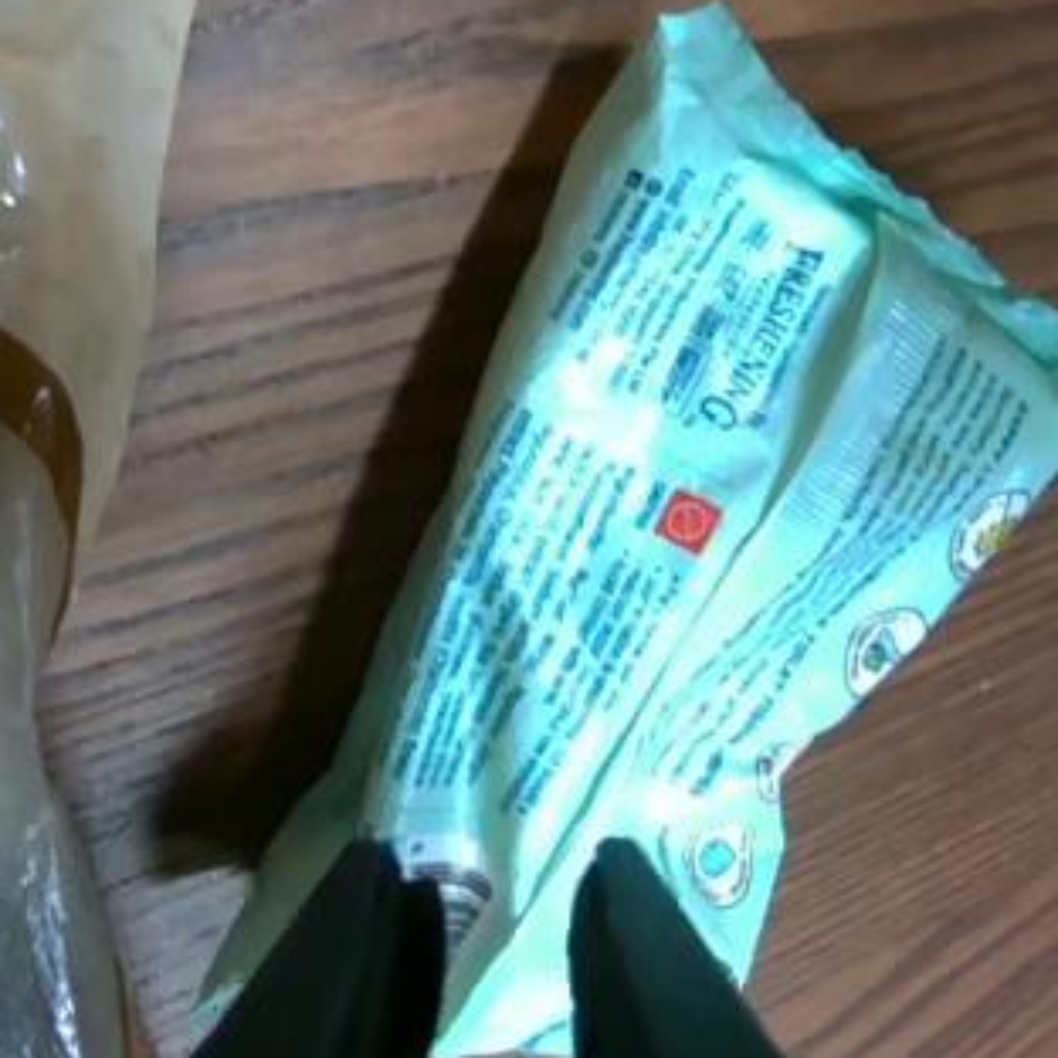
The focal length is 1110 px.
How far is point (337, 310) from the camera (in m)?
0.126
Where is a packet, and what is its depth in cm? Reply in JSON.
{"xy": [734, 544], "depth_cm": 11.3}
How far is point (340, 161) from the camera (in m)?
0.122
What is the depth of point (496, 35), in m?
0.125
